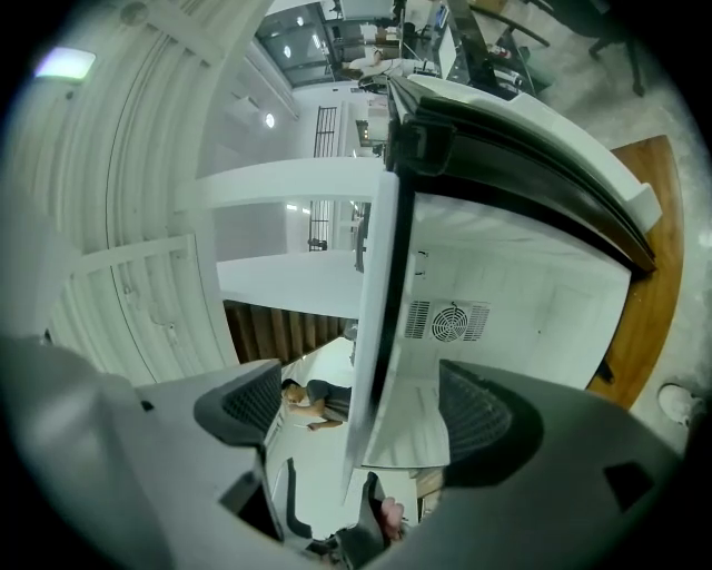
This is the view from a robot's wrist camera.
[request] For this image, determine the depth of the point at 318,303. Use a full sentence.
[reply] The camera sees the point at 318,303 at a depth of 134.4 cm.
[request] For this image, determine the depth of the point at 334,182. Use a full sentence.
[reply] The camera sees the point at 334,182 at a depth of 82.3 cm.
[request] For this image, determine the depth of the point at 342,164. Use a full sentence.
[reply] The camera sees the point at 342,164 at a depth of 78.9 cm.
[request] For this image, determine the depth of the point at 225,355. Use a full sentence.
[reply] The camera sees the point at 225,355 at a depth of 148.2 cm.
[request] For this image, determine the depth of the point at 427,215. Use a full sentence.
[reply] The camera sees the point at 427,215 at a depth of 11.3 cm.
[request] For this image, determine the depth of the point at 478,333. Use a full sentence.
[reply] The camera sees the point at 478,333 at a depth of 33.4 cm.
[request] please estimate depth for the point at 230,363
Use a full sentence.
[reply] The scene depth at the point at 230,363 is 155.5 cm.
